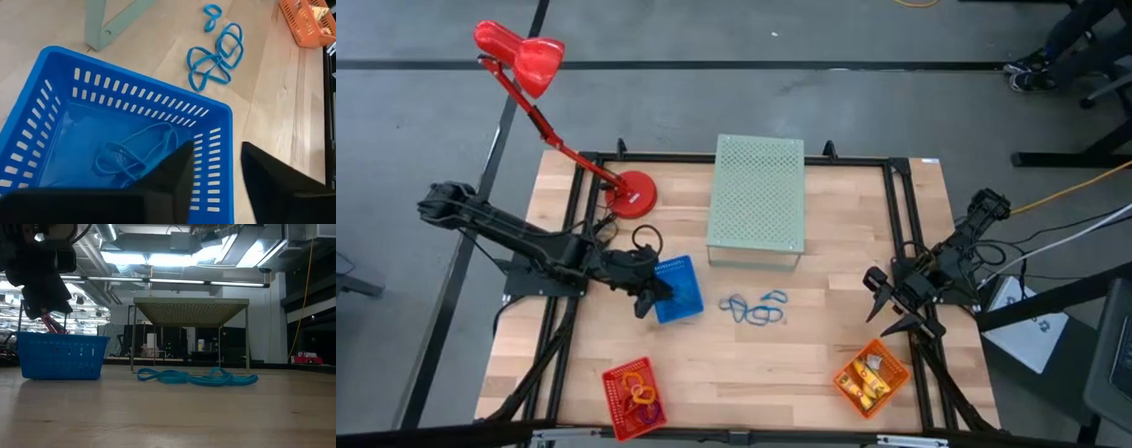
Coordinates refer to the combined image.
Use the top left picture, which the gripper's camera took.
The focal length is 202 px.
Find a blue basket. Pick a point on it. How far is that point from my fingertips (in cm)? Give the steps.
Where the fingertips would meet: pixel (216, 150), depth ~ 11.0 cm
Blue basket: pixel (78, 130), depth ~ 17.6 cm
Forward = object depth - fingertip depth = 17.6 - 11.0 = 6.6 cm
Right of the fingertips ~ -11.4 cm
Down from the fingertips ~ -0.6 cm
Straight-line distance = sqrt(forward**2 + right**2 + down**2) = sqrt(6.6**2 + (-11.4)**2 + (-0.6)**2) = 13.2 cm
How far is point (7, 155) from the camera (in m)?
0.11
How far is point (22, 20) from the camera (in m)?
0.18
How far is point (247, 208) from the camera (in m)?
0.25
